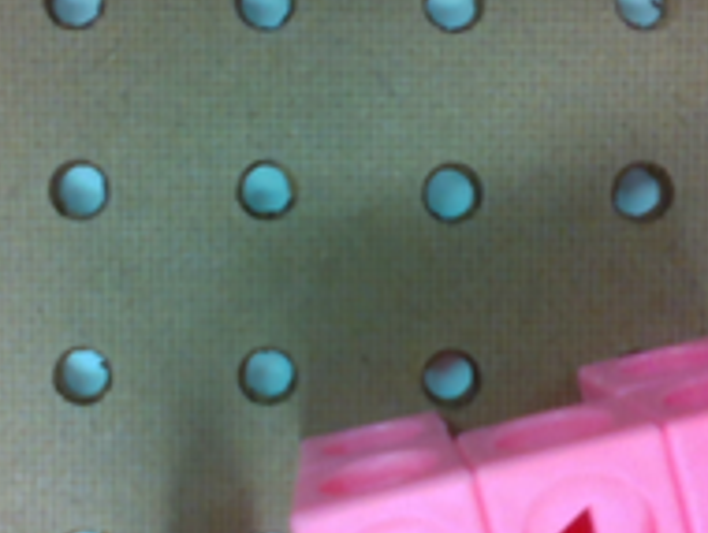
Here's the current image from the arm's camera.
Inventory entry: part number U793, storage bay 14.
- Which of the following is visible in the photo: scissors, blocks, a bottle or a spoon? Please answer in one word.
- Blocks
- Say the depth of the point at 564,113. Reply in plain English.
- The point at 564,113 lies at roughly 0.154 m from the camera.
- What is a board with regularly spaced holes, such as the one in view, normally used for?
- It is normally used for holding pegs or hooks on which tools and other items can be hung or mounted.
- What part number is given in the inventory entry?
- The part number given in the entry is U793.
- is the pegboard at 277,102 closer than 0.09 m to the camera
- no
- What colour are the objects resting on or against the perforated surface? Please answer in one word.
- Pink
